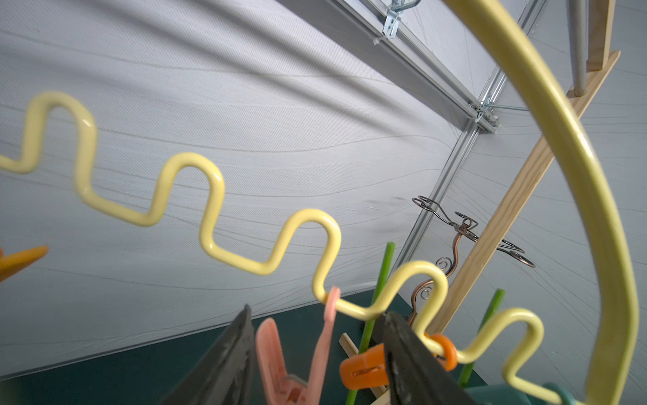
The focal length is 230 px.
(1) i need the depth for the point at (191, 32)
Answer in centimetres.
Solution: 25.6 centimetres
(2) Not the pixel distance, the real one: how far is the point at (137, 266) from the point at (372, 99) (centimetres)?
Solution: 47.2 centimetres
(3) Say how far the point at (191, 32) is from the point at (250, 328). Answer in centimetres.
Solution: 30.6 centimetres
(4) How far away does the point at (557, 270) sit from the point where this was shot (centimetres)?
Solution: 52.1 centimetres
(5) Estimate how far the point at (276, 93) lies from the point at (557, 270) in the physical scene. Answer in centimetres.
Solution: 70.6 centimetres
